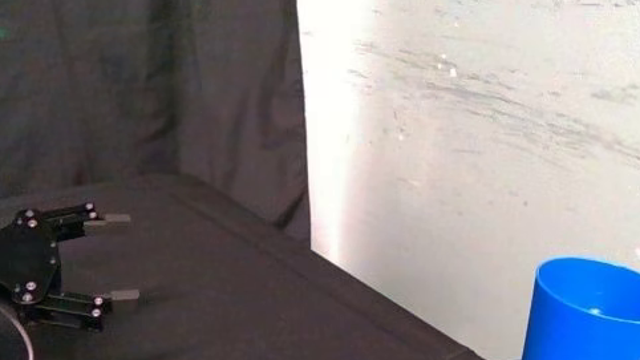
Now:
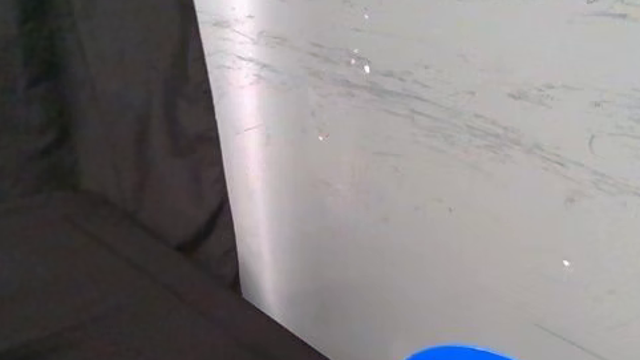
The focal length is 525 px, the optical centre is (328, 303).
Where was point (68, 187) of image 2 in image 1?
[169, 171]
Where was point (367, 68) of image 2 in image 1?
[453, 72]
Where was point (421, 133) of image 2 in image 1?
[502, 131]
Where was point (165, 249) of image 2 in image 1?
[263, 224]
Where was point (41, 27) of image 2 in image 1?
[165, 26]
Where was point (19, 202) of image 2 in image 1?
[128, 180]
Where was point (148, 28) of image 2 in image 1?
[254, 31]
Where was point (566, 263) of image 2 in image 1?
[639, 251]
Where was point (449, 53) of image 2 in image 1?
[536, 58]
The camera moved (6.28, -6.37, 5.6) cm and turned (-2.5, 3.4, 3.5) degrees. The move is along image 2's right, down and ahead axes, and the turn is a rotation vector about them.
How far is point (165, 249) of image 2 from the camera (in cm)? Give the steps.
Match in image 1: (263, 224)
Lens distortion: small
With the camera's turn undone = (263, 224) rotated by (2.5, -3.4, -3.5) degrees = (225, 205)
Parallax in x = 225 - 165 = 60 px
Pixels from centre = 225 - 328 = -103 px
Depth = (focal length * move right - pixels from centre * move ahead) / parallax = (525 * 6.28 - (-103) * 5.6) / 60 = (3297 - (-576.8)) / 60 = 3873.8 / 60 = 64.6 cm
